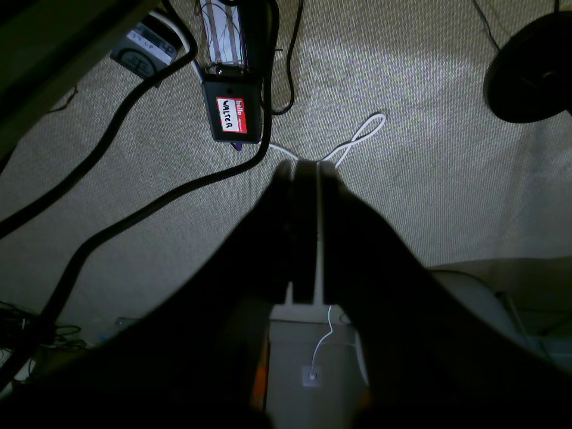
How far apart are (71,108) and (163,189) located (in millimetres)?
276

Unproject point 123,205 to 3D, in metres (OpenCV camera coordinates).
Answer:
(-0.468, -0.025, 0.989)

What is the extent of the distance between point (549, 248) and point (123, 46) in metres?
1.32

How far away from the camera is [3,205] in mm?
1010

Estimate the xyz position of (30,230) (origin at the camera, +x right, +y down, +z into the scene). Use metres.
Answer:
(-0.805, 0.050, 1.096)

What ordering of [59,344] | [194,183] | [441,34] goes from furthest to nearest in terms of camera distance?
[59,344], [194,183], [441,34]

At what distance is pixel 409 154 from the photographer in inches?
30.45

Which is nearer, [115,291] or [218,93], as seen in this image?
[218,93]

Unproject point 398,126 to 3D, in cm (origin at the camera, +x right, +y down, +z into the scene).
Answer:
(25.5, -19.9, 71.8)

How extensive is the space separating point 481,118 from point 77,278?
1444 mm

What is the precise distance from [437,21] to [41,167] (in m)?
0.98

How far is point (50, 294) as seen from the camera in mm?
1415

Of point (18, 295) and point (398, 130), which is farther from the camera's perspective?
point (18, 295)

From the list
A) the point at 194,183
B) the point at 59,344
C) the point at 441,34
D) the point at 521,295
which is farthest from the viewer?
the point at 59,344

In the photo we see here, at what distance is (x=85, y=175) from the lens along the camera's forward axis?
2.964 ft

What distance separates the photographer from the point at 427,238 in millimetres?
1016

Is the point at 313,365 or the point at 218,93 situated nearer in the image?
the point at 218,93

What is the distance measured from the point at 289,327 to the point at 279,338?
6.9 centimetres

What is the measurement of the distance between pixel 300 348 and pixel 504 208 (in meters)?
1.09

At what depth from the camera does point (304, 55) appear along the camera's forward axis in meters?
0.62

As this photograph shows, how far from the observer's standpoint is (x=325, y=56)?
0.61 metres

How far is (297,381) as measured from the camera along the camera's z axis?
148.8cm

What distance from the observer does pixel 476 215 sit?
3.034ft
